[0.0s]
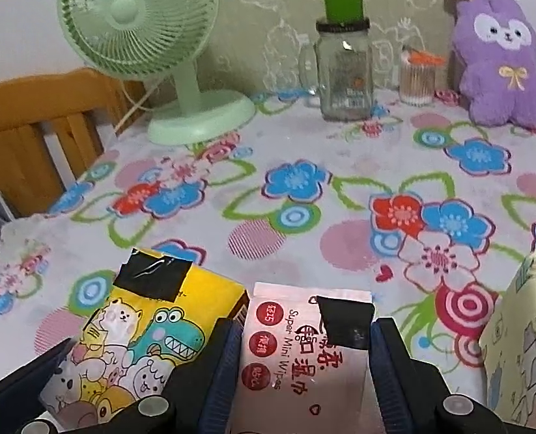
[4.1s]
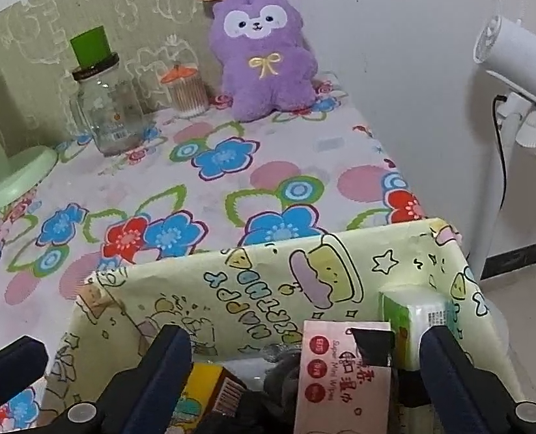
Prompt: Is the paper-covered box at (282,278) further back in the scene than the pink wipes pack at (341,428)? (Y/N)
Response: Y

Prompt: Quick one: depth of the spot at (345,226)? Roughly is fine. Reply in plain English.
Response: Its depth is about 35 centimeters.

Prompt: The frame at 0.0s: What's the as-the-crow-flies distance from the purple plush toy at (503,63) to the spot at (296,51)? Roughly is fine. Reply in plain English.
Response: Around 34 centimeters.

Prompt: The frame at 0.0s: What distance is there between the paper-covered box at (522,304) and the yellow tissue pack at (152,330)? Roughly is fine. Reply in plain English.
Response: Around 17 centimeters, point to point.

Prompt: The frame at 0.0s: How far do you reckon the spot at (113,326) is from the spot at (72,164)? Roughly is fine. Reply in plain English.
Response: Around 81 centimeters.

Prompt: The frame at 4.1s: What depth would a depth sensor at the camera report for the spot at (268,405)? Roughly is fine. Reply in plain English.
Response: 19 centimeters, roughly.

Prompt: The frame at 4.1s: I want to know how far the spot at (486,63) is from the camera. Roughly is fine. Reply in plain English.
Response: Looks like 53 centimeters.

